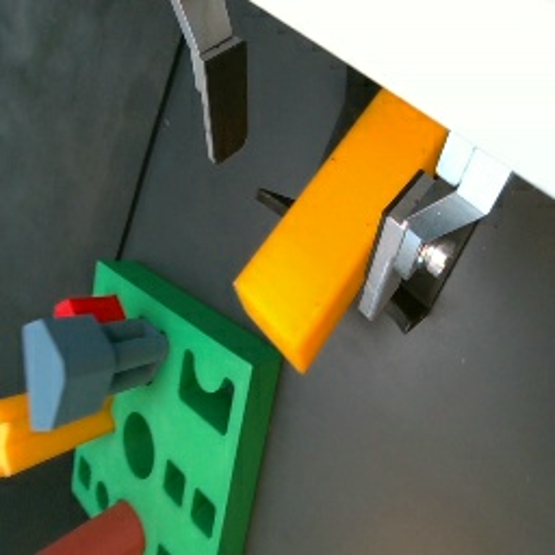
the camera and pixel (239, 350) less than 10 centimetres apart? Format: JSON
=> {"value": false}
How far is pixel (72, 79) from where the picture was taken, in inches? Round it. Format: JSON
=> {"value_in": 14}
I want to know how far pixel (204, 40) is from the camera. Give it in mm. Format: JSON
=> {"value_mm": 129}
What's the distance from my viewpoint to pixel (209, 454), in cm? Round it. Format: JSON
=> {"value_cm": 30}
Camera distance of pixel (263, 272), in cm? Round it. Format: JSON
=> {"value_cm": 19}
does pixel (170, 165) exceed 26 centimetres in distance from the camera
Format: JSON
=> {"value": true}
